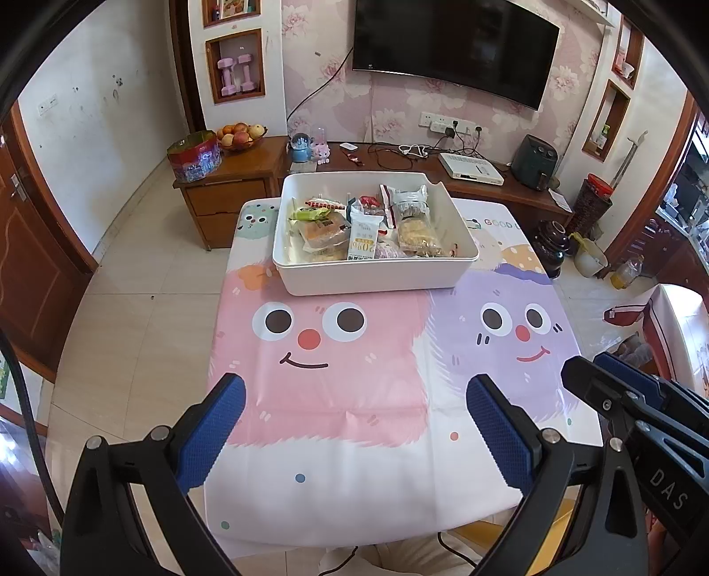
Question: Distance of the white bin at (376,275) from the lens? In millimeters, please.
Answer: 396

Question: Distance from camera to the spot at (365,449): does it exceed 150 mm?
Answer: yep

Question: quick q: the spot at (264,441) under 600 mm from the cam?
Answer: yep

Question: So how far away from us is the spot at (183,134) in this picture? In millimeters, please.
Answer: 2114

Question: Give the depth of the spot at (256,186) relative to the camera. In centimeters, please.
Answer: 104.4

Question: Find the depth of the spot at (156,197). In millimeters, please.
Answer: 1691

